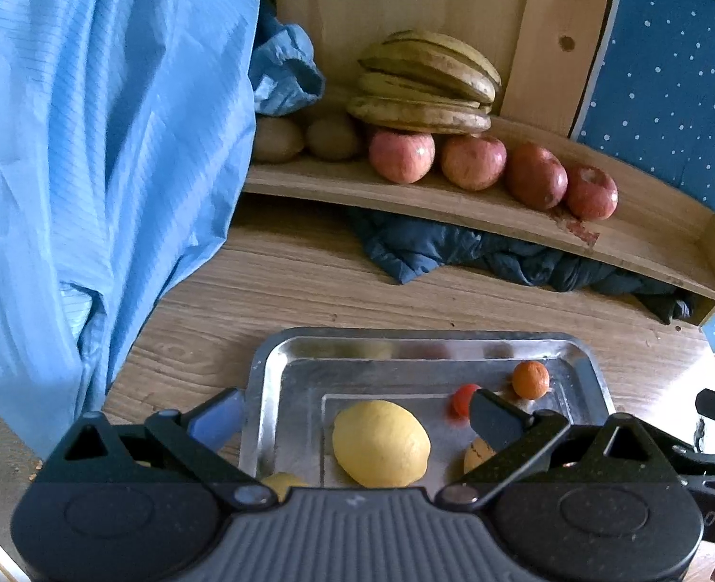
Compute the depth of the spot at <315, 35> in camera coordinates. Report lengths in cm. 25.8cm
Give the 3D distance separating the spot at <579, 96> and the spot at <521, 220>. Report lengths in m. 0.173m
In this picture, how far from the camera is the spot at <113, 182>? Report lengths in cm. 18.3cm
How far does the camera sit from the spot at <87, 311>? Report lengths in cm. 18.0cm
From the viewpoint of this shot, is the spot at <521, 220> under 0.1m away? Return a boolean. False
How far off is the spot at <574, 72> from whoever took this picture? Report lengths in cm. 25.6cm
